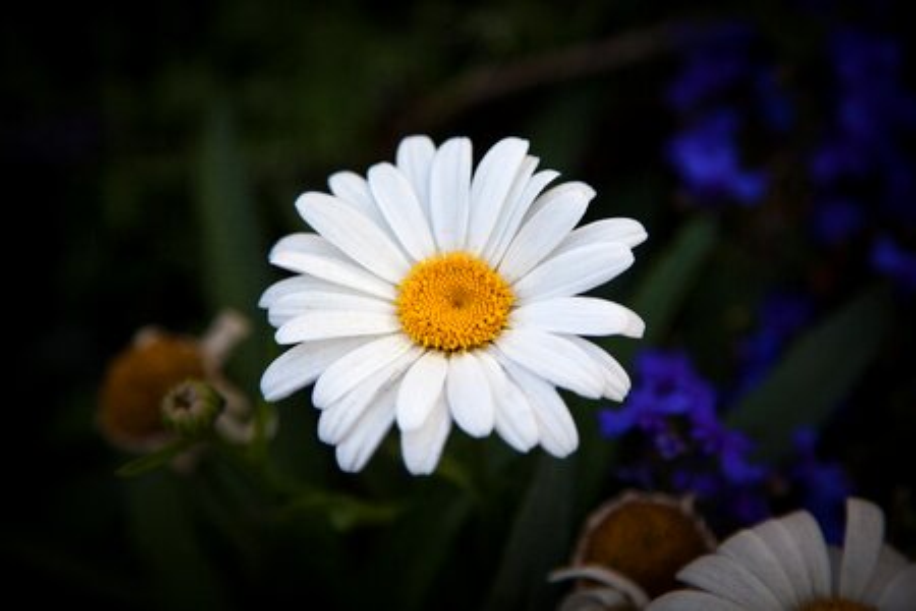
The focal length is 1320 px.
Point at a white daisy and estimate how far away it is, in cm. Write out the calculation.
Location: (448, 304)
Endpoints: (277, 332), (632, 259)
Size in the image = √((632 - 277)² + (332 - 259)²) = 362 px
True size ≈ 5.8 cm
Depth = focal length · true size / size in the image = 1320 · 5.8 / 362 = 21.1 cm
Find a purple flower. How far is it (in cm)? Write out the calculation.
Location: (682, 432)
Endpoints: (636, 361), (748, 504)
Size in the image = √((748 - 636)² + (504 - 361)²) = 182 px
True size ≈ 3.3 cm
Depth = focal length · true size / size in the image = 1320 · 3.3 / 182 = 23.9 cm
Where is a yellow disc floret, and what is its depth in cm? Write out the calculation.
Location: (452, 302)
Endpoints: (397, 304), (513, 300)
Size in the image = √((513 - 397)² + (304 - 300)²) = 116 px
True size ≈ 1.9 cm
Depth = focal length · true size / size in the image = 1320 · 1.9 / 116 = 21.6 cm
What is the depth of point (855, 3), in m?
0.315
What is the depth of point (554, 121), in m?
0.327
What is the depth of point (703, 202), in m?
0.299
